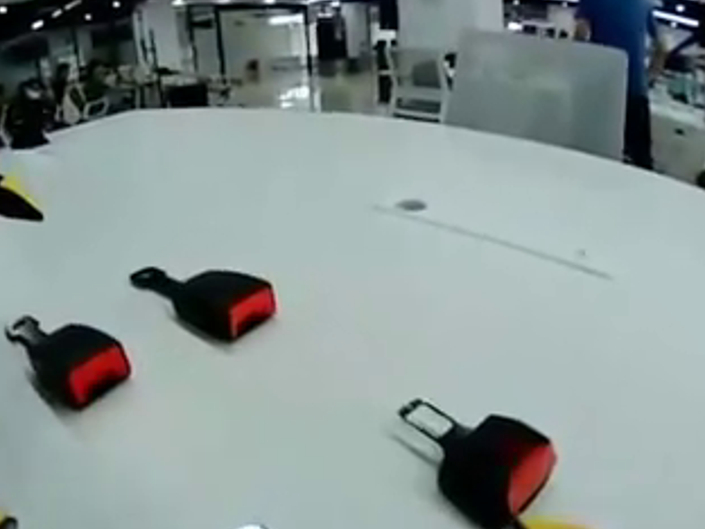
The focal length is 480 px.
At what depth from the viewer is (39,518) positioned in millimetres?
173

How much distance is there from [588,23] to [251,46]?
473.7 centimetres

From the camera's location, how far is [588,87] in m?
0.961

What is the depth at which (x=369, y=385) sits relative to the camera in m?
0.286

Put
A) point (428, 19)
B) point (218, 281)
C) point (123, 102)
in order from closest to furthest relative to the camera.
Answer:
point (218, 281)
point (428, 19)
point (123, 102)

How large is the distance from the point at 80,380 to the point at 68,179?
69.3 centimetres

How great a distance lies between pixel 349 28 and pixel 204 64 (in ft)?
6.450

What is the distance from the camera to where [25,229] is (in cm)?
54.8

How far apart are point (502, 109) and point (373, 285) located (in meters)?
0.869

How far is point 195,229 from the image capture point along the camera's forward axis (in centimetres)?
51.5

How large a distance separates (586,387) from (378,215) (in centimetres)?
32.0

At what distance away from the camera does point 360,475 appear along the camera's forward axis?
0.222 metres

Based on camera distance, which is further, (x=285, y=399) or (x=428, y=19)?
(x=428, y=19)

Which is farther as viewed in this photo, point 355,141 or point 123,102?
point 123,102

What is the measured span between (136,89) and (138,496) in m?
6.072

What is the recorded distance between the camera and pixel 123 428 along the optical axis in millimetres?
239

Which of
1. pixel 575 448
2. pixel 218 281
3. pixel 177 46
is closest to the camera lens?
pixel 575 448

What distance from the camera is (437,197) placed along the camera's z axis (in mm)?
614

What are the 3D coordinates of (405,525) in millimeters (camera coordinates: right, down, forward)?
(30, 117, 196)

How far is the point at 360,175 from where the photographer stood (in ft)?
2.320

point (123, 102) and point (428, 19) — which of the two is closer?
point (428, 19)

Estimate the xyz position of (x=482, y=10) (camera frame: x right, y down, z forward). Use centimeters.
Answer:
(154.0, -273.3, 454.4)

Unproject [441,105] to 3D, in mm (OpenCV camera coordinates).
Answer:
(588, -987, 2846)
